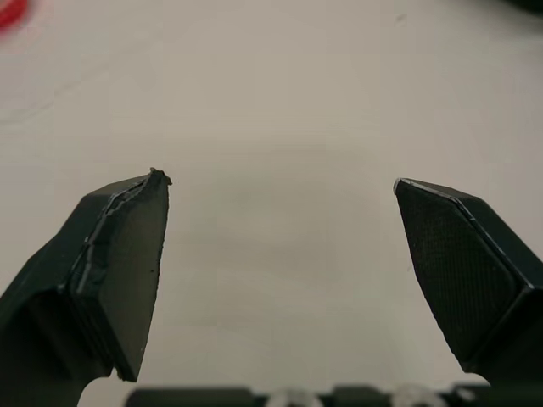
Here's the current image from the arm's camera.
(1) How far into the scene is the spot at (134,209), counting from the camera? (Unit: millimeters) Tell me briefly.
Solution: Depth: 70 millimetres.
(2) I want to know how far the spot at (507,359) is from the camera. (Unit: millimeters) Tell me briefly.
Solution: Roughly 62 millimetres from the viewpoint.
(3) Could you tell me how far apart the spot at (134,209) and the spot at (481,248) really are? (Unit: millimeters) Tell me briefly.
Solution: I'd say 71 millimetres.
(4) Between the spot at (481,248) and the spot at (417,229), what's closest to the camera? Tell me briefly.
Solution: the spot at (481,248)
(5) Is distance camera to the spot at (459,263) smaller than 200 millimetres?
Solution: yes
